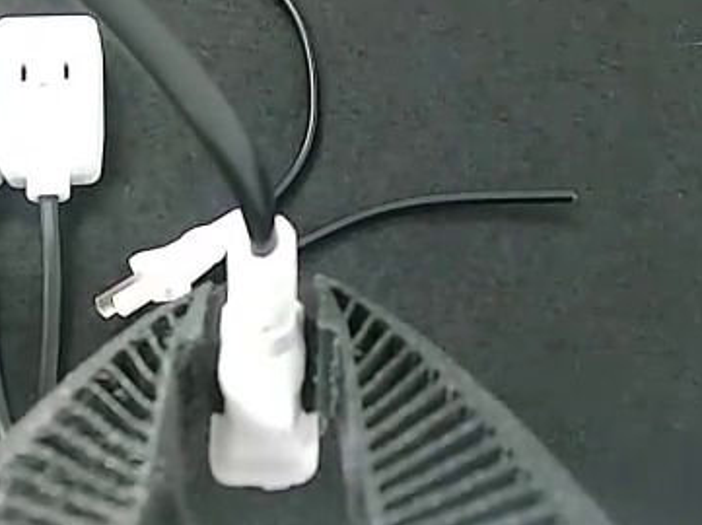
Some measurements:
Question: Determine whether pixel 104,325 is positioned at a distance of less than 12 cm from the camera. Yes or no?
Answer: no

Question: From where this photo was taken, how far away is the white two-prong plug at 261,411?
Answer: 12.8 cm

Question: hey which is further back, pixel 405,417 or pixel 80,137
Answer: pixel 80,137

